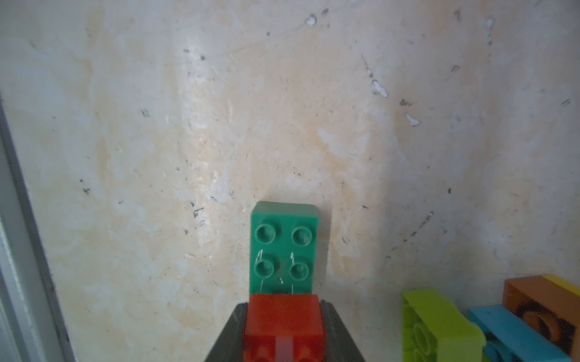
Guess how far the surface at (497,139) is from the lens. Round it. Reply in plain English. The depth is 10 cm.
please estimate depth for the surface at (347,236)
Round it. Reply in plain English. 11 cm, roughly.
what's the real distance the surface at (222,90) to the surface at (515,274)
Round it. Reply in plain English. It's about 18 cm.
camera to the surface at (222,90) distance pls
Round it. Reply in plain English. I'd estimate 10 cm.
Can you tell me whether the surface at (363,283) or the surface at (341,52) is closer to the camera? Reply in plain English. I'd say the surface at (341,52).
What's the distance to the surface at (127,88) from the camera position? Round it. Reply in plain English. 10 cm.
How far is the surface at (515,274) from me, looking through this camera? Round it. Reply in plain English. 11 cm.
